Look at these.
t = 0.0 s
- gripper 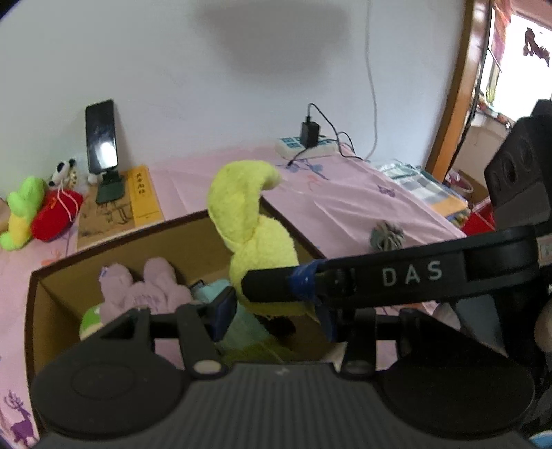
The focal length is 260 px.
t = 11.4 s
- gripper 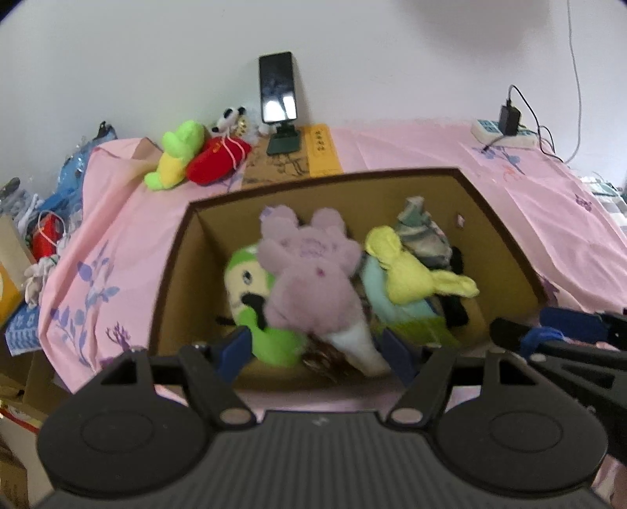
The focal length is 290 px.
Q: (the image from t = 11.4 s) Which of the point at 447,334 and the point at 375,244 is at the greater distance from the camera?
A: The point at 375,244
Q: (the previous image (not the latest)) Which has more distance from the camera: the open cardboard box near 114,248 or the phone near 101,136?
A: The phone
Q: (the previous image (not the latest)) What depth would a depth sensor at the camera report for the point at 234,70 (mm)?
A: Approx. 554 millimeters
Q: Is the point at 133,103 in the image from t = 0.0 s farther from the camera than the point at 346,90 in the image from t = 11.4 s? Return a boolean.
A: False
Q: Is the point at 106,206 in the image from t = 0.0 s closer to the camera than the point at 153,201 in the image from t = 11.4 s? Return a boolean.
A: True
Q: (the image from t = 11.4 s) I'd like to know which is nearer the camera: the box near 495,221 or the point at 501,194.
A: The box near 495,221
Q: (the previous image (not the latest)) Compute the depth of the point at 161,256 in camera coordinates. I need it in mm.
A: Approx. 291 millimeters
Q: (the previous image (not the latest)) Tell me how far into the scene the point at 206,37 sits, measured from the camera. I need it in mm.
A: Approx. 462 millimeters
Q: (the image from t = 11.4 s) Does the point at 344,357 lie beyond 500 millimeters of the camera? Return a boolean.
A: False
